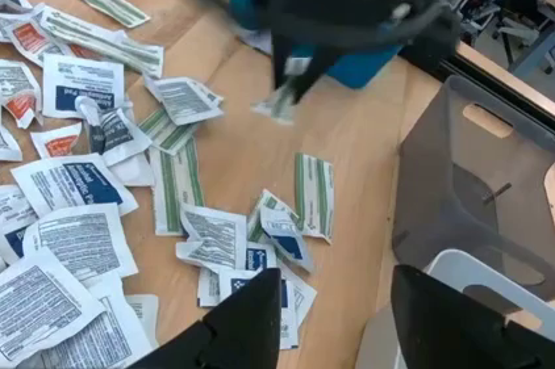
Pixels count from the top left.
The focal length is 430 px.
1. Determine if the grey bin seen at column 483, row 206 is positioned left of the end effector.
No.
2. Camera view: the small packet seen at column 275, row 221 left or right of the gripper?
Left.
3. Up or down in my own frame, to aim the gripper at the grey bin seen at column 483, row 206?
Down.
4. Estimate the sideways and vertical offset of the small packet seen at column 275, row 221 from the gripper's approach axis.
Left: 2.5 cm, down: 5.6 cm.
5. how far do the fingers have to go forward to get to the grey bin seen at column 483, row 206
32.6 cm.
